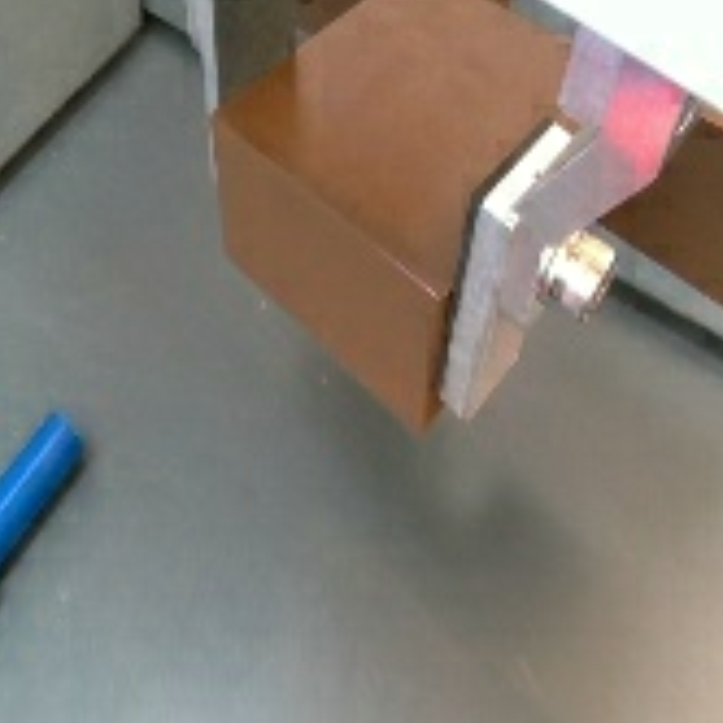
Find the distance between pixel (328, 503) and the camera. (Unit: cm)
=> ~22.7 cm
Could you estimate how far pixel (616, 716) is from the camera (cm)?
=> ~19.8 cm
i need the depth for pixel (672, 302)
(Unit: cm)
=> ~25.4 cm
i need the depth for pixel (503, 655)
(Unit: cm)
=> ~20.6 cm
Would you say pixel (381, 424) is behind pixel (28, 616), depth-wise, from the camera's view? Reply YES or NO.
=> YES
the depth at pixel (581, 84) (cm)?
=> ~10.0 cm
dist pixel (503, 655) to pixel (616, 716) (cm)?
=> ~3.3 cm
